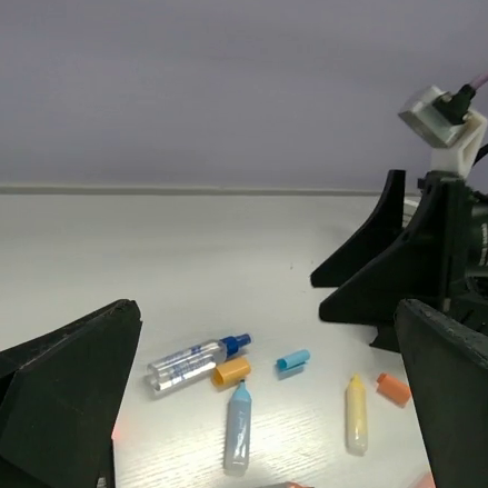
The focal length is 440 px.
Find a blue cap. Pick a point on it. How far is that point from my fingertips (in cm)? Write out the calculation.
Where the fingertips would meet: at (266, 307), depth ≈ 14.9 cm
Blue cap: at (296, 359), depth ≈ 54.0 cm
Ahead = object depth - fingertip depth = 54.0 - 14.9 = 39.1 cm
Right of the fingertips ≈ 2.2 cm
Down from the fingertips ≈ 10.7 cm
Distance = √(ahead² + right² + down²) = √(39.1² + 2.2² + 10.7²) = 40.6 cm
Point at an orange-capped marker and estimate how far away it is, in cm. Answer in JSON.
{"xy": [392, 387], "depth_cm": 56.0}
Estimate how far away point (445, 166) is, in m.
0.299
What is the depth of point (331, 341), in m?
0.604
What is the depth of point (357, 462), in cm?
48.3
